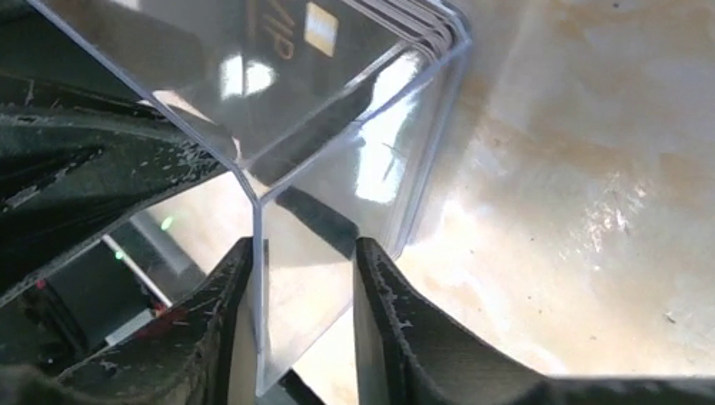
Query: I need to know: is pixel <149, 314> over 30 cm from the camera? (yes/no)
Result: Yes.
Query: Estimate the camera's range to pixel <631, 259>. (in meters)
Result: Approximately 0.133 m.
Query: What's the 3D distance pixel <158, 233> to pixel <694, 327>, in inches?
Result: Approximately 13.7 in.
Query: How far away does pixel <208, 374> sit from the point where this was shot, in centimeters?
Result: Approximately 7.4 cm.
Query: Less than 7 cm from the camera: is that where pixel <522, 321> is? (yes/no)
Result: No.
